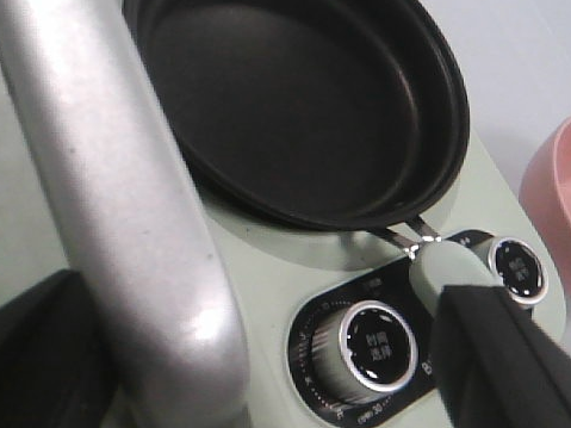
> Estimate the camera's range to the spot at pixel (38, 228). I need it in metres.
It's 0.129 metres away.
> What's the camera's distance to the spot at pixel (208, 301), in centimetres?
I'd estimate 10.1 centimetres.
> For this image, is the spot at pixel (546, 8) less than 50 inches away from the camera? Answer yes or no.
yes
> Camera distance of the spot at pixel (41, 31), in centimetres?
Somewhere near 10.5 centimetres.
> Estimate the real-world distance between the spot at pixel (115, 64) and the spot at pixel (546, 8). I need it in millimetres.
Just about 509 millimetres.
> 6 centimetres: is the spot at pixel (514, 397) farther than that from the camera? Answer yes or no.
yes
